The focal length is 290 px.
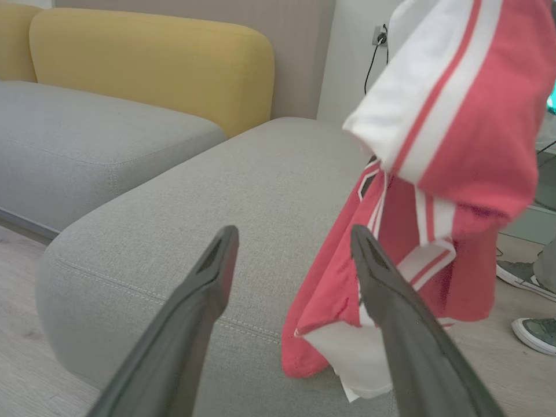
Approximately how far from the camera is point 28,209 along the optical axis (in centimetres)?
80.5

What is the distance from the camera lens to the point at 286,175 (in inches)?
25.55

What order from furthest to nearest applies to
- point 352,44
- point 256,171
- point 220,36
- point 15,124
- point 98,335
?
1. point 352,44
2. point 220,36
3. point 15,124
4. point 256,171
5. point 98,335

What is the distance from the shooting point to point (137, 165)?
71.9cm

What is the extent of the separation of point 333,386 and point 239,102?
99.3cm

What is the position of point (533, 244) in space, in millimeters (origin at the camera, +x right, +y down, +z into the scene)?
(1173, 167, 1188)

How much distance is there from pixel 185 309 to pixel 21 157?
3.050 feet

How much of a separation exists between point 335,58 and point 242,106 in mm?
601

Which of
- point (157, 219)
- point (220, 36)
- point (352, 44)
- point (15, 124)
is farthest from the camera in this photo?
point (352, 44)

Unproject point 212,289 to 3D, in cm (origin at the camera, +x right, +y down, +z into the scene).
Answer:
(-1.9, 2.3, 8.4)

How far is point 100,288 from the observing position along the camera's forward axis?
385mm

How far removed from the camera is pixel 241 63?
102.2 centimetres

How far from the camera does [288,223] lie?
480 millimetres

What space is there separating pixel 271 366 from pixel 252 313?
6.3 centimetres

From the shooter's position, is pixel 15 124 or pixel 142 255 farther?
pixel 15 124

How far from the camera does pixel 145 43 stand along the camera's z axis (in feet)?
3.615

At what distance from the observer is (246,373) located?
335 millimetres

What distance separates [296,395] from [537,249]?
1398mm

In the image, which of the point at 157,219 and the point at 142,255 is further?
the point at 157,219

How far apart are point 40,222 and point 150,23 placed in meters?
0.831

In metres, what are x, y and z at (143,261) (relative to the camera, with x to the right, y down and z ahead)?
(-0.181, 0.071, 0.398)

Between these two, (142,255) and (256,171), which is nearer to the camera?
(142,255)

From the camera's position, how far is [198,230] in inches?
17.51
